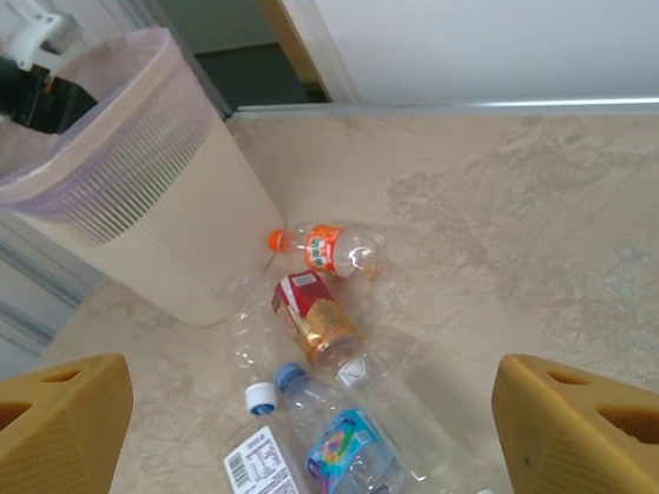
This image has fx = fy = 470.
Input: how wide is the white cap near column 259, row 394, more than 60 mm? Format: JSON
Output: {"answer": false}
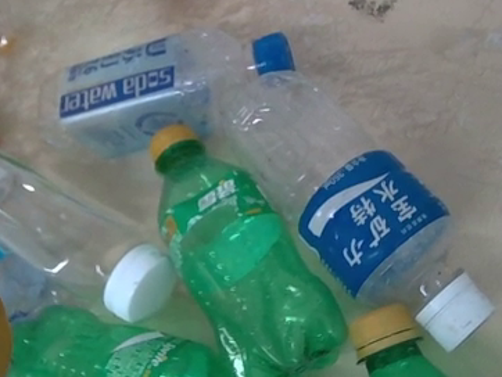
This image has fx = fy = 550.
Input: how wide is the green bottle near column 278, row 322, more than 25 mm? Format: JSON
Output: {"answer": true}
